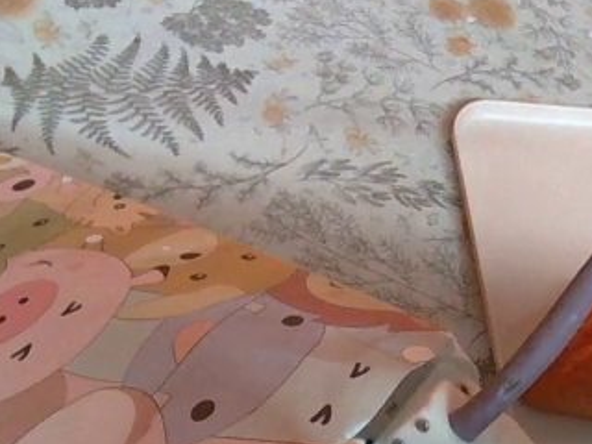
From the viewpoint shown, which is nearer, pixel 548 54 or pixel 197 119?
pixel 197 119

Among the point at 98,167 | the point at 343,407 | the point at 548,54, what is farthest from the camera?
the point at 548,54

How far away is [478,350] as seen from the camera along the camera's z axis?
427 mm

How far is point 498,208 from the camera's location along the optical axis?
0.484 meters

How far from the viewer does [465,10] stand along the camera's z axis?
58.7 centimetres

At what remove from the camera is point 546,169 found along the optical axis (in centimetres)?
50.9

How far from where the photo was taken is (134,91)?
1.621 feet

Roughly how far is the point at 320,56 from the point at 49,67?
0.588ft

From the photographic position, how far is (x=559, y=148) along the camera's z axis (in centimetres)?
52.2

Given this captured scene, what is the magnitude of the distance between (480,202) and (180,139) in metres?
0.200

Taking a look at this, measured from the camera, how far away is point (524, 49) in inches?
22.61

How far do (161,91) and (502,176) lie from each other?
23.5cm

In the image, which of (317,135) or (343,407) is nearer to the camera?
(343,407)

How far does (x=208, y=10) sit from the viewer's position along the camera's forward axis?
54.1cm

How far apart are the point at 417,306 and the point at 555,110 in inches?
7.99

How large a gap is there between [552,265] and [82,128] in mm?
311

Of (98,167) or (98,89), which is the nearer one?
(98,167)

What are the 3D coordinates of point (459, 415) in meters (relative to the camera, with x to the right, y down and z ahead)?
(0.038, 0.045, 0.164)

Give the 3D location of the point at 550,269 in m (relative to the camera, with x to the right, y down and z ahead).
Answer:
(0.169, 0.031, 0.464)

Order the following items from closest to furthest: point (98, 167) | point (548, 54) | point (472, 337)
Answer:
point (472, 337) → point (98, 167) → point (548, 54)

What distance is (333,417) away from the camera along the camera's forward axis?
0.152 metres

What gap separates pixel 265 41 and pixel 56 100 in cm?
14.7

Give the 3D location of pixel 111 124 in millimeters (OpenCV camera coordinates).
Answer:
(-112, -59, 478)
